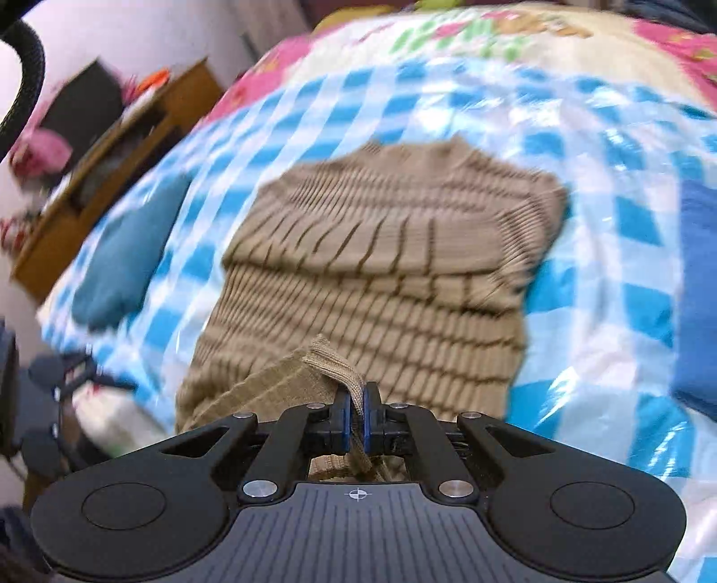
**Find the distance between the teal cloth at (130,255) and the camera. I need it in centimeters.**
The camera sees the teal cloth at (130,255) at a depth of 46.2 cm.

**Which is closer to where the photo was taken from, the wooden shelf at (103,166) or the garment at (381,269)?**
Of the wooden shelf at (103,166) and the garment at (381,269), the camera is closer to the garment.

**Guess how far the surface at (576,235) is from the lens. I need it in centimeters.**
The depth of the surface at (576,235) is 25.2 cm.

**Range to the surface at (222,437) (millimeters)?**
The surface at (222,437) has a depth from the camera of 73 mm.

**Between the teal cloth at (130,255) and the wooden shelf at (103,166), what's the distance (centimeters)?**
The distance from the teal cloth at (130,255) to the wooden shelf at (103,166) is 100.5 cm.

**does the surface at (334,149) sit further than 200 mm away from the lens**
Yep.

